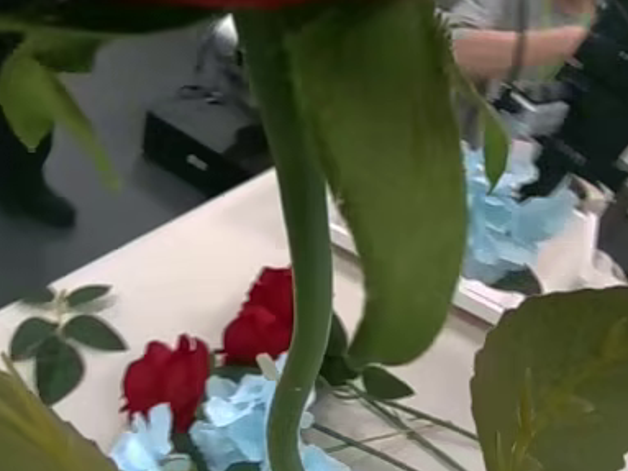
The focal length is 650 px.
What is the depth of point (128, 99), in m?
2.847
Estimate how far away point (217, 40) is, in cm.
216.2
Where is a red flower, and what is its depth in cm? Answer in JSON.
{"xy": [182, 376], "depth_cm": 49.7}
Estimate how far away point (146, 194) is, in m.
2.291
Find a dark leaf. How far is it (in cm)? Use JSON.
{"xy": [56, 370], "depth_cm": 54.1}
